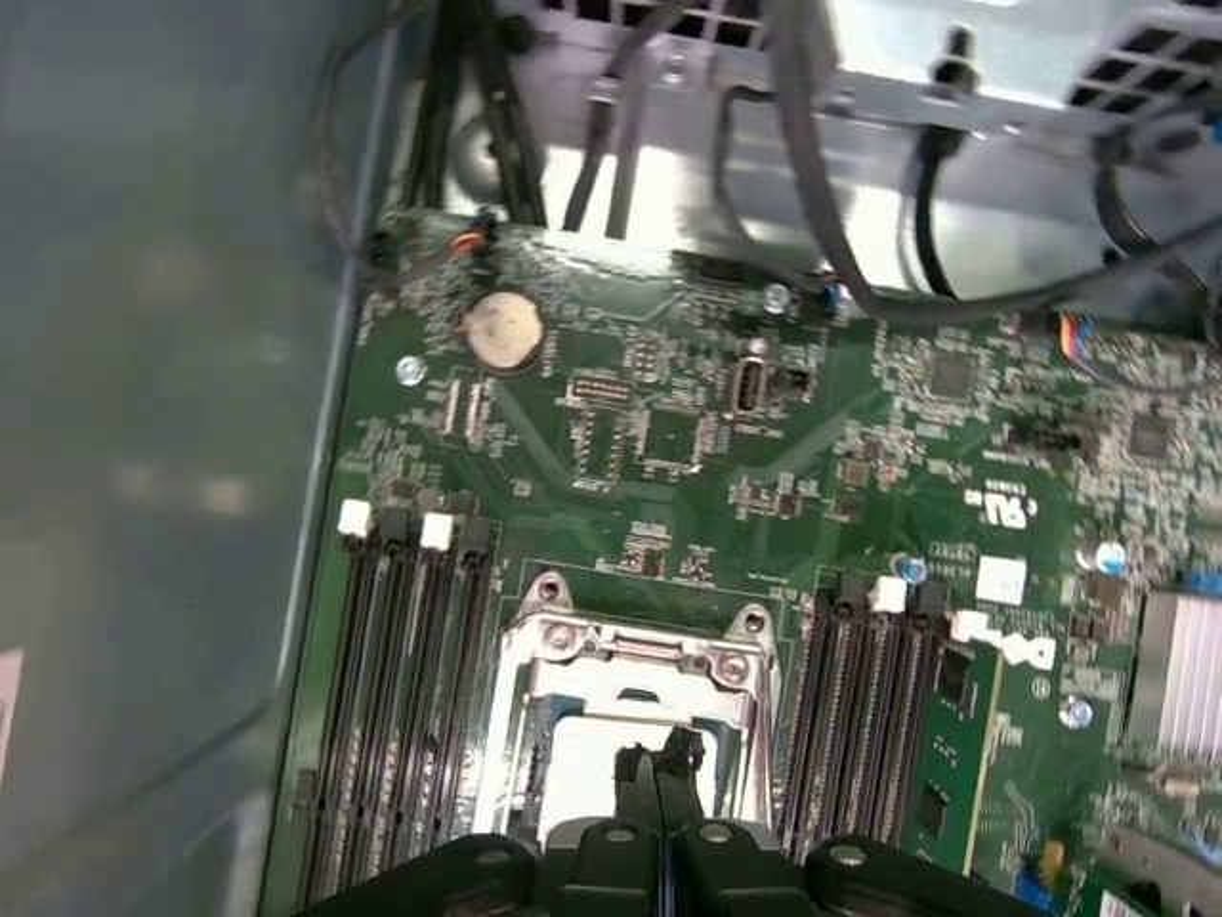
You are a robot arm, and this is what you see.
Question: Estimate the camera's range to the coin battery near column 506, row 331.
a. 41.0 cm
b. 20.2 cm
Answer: b. 20.2 cm

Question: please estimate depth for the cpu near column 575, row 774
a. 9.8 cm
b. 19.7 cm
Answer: b. 19.7 cm

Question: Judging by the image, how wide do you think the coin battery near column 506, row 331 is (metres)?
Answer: 0.020 m.

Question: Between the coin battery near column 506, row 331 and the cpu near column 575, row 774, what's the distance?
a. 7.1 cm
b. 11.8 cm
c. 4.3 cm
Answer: b. 11.8 cm

